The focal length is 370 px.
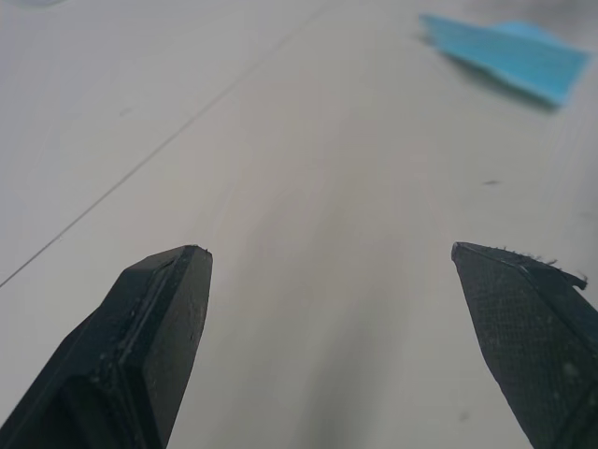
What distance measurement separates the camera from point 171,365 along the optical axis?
0.225 ft

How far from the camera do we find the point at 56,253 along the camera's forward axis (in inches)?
9.35

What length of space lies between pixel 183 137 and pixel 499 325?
0.888ft

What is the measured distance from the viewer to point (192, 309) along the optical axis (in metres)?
0.08

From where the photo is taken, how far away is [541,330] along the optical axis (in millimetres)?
66

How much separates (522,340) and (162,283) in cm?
7.1

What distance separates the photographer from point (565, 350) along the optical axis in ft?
0.20

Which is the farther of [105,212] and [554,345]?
[105,212]

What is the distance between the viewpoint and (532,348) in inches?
2.68

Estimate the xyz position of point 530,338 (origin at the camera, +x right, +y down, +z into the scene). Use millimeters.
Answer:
(44, 22, 69)

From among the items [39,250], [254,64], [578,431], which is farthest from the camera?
[254,64]

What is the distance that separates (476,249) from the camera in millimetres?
91

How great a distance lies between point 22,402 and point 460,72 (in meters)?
0.38

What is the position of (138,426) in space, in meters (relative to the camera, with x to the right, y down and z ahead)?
(-0.027, 0.033, 0.060)

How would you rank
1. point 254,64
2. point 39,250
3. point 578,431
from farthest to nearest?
1. point 254,64
2. point 39,250
3. point 578,431

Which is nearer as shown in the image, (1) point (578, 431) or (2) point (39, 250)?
(1) point (578, 431)

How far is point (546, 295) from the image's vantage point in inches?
2.59

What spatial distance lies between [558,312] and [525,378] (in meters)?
0.02

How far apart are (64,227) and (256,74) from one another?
207 millimetres

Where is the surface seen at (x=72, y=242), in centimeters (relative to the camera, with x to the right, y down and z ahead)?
(-15.1, 1.3, 24.2)

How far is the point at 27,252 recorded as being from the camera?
239 mm

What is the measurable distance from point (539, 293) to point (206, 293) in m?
0.07
